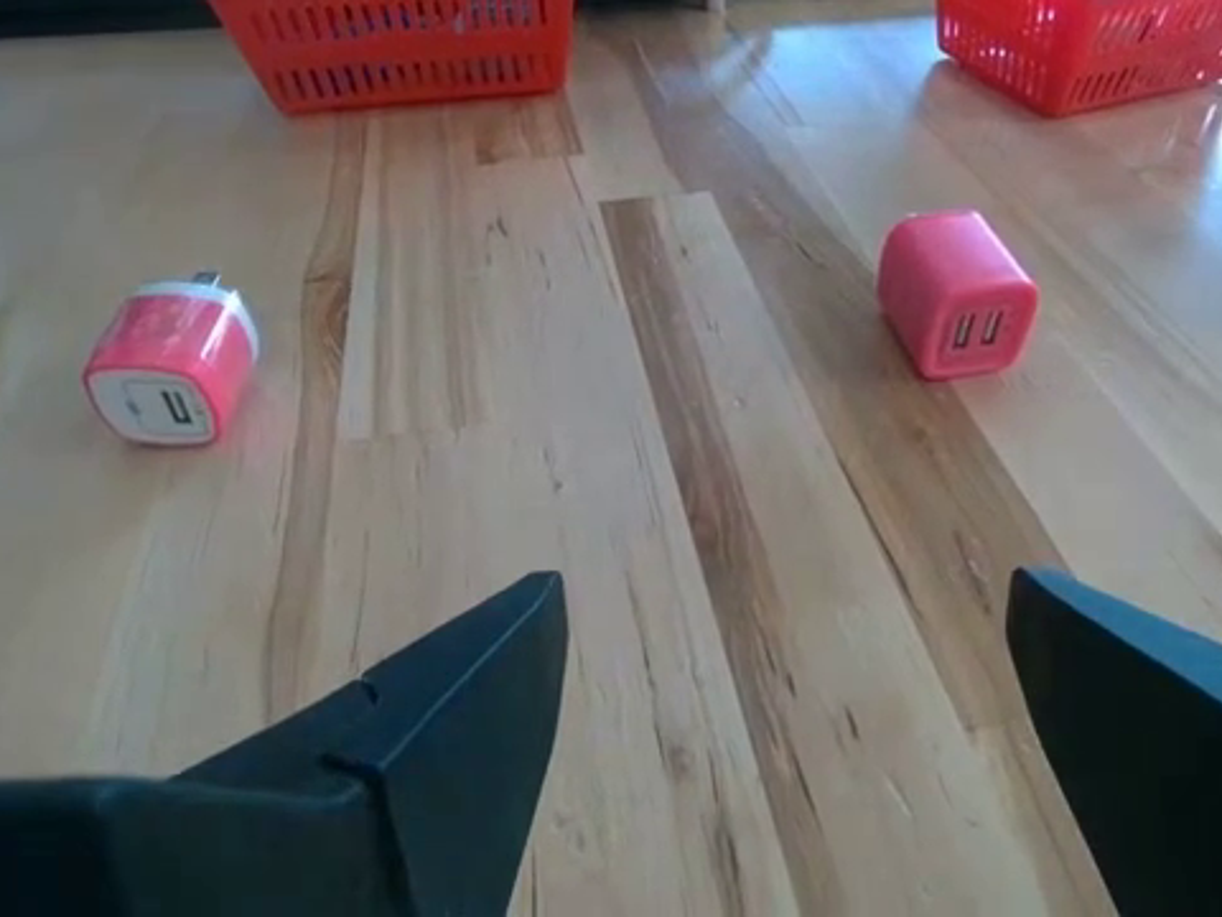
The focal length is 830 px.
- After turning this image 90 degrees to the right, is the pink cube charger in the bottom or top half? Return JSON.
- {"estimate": "bottom"}
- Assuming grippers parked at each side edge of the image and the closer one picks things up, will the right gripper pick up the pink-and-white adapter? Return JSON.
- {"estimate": "no"}
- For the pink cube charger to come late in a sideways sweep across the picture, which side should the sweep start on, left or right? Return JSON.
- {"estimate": "left"}
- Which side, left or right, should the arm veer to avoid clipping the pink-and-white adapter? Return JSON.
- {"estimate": "right"}
